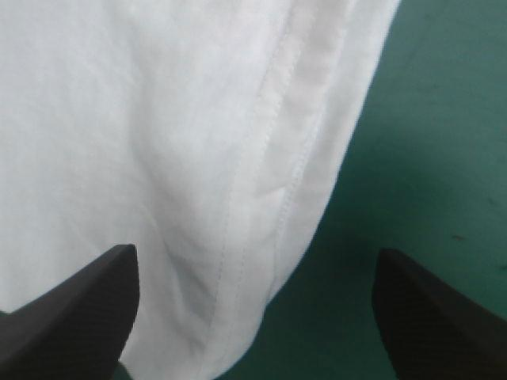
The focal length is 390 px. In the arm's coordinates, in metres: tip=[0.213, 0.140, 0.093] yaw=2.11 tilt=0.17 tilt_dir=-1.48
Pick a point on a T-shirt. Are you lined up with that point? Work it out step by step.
T-shirt: pixel (159, 142)
Going straight down, the gripper lands at: (261, 257)
Offset right in the image ≈ -0.035 m
Offset up in the image ≈ 0.037 m
Image right, in the arm's axes = (cos(yaw), sin(yaw)) = (cos(2.11), sin(2.11)) = (-0.513, 0.858)
Image up, in the arm's axes = (-sin(yaw), cos(yaw)) = (-0.858, -0.513)
Move = offset right × image right + offset up × image up = -0.035 × (-0.513, 0.858) + 0.037 × (-0.858, -0.513) = (-0.014, -0.049) m
New position = tip + move = (0.213, 0.140) + (-0.014, -0.049) = (0.199, 0.091) m
Distance to move = √((-0.014)² + (-0.049)²) = 0.051 m
Lined up (within 0.02 m)? 0.051 ≥ 0.02, so no
